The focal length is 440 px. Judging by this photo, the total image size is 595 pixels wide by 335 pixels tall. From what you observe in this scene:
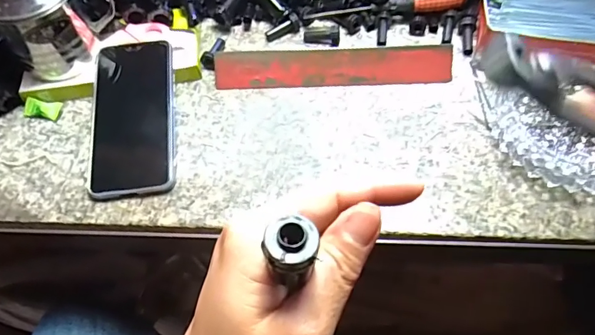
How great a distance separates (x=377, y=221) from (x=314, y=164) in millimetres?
227

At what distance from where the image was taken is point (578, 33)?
403 mm

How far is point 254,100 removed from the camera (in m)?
0.440

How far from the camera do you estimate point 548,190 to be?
0.366 m

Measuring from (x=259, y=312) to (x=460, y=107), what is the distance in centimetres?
32.8

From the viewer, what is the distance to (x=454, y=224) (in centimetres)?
35.7

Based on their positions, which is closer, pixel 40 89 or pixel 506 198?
pixel 506 198

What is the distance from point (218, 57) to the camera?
44.1 centimetres

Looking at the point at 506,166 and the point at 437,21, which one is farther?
the point at 437,21

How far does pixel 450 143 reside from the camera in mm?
397

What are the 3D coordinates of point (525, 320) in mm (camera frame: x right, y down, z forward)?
(513, 344, 999)

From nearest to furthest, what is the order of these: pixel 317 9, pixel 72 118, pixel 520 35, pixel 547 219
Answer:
pixel 547 219, pixel 520 35, pixel 72 118, pixel 317 9

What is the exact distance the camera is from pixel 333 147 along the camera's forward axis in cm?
40.4

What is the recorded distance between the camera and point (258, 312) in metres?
0.159

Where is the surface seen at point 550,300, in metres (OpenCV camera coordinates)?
(0.560, 0.295, 0.985)

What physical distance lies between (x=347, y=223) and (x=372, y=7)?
0.362 meters

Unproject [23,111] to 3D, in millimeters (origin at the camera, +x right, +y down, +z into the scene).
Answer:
(-277, -56, 448)

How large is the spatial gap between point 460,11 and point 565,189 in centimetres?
21.6

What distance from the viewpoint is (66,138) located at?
1.413 feet

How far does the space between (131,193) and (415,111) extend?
268 millimetres

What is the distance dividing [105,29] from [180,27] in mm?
79

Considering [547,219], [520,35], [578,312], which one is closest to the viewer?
[547,219]

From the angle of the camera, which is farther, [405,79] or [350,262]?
[405,79]
